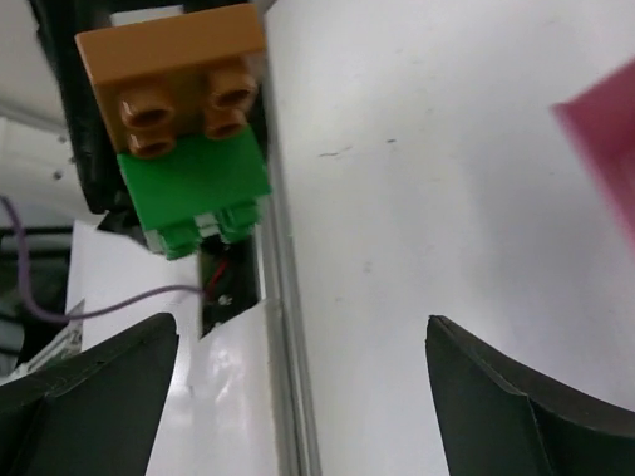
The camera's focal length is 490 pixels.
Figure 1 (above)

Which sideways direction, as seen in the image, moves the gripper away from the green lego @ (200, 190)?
right
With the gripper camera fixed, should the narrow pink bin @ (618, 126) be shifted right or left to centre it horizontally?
left
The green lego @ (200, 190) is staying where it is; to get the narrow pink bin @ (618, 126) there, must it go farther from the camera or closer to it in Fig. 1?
closer
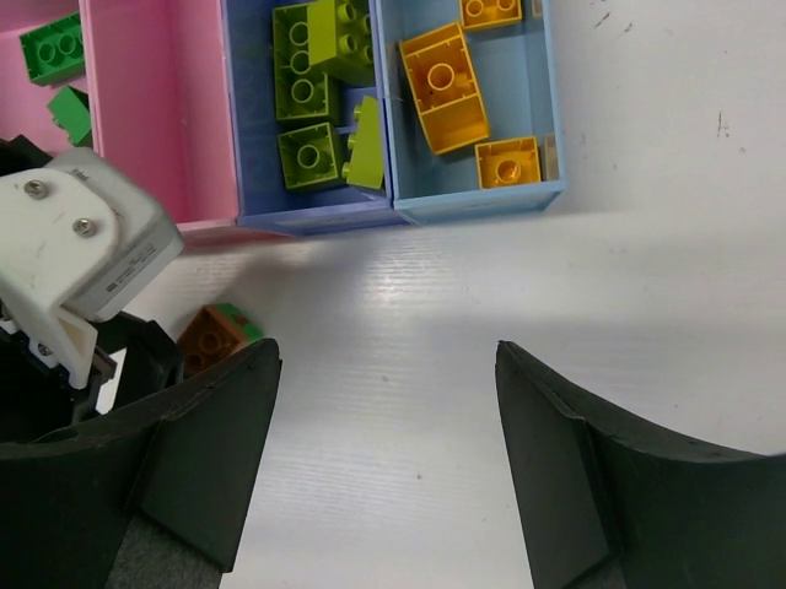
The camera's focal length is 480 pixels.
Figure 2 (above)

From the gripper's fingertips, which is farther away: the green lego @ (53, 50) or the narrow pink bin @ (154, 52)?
the green lego
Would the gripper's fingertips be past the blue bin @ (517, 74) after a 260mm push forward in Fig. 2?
yep
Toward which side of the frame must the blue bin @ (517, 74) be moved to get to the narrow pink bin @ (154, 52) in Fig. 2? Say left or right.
left
